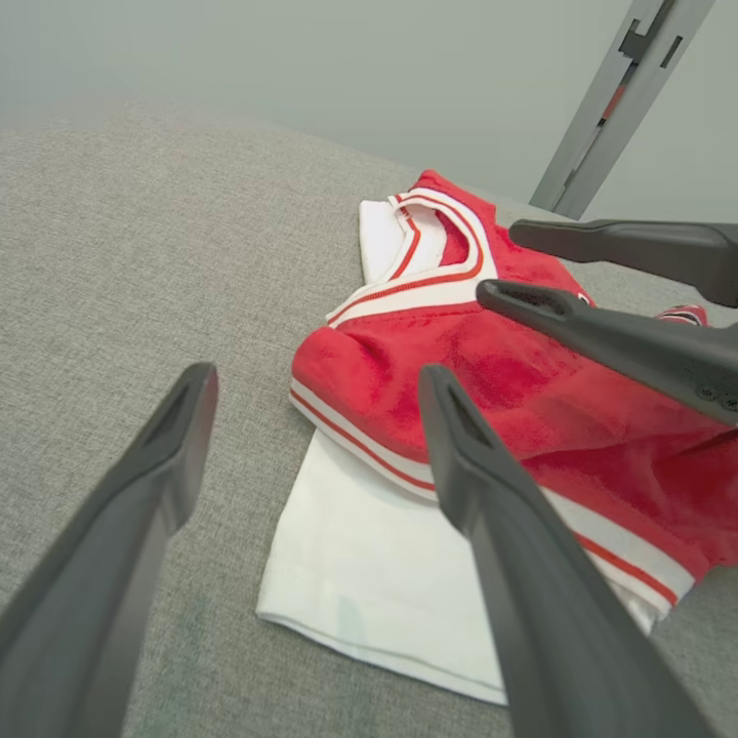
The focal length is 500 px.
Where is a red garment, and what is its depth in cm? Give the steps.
Pixel: (678, 505)
Edge pixels: (368, 286), (707, 569)
Size in the image = sqrt((707 - 368)^2 + (569 - 286)^2) = 442 px
Physical size ≈ 16.5 cm
Depth = focal length * physical size / size in the image = 500 * 16.5 / 442 = 18.7 cm
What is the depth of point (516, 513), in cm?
6.9
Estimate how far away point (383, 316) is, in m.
0.204
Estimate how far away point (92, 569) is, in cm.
6.2
